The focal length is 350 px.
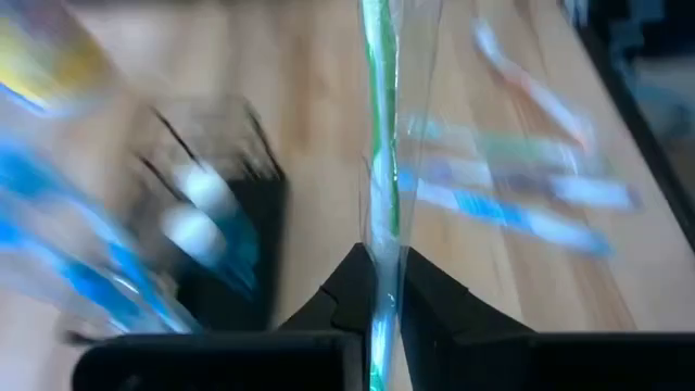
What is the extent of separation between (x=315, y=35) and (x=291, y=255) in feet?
0.904

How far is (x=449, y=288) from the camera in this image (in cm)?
7.6

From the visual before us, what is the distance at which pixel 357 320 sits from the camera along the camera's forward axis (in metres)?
0.063

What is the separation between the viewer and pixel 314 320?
62 millimetres

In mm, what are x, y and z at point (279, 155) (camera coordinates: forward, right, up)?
(333, -67, 41)

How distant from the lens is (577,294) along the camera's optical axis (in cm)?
24.9

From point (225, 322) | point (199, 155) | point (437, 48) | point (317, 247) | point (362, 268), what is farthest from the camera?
point (437, 48)

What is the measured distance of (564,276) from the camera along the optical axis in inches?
10.09

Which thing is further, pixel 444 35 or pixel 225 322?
pixel 444 35

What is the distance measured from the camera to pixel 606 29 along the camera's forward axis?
38.4cm

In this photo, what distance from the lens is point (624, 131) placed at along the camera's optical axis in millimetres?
313

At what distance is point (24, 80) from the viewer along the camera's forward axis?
0.350 meters

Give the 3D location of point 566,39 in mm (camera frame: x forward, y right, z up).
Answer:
(381, 236, 174)

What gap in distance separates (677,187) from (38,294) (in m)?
0.525

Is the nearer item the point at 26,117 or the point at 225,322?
the point at 225,322

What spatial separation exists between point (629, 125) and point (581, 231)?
0.127 metres

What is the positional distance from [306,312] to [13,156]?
12.7 centimetres
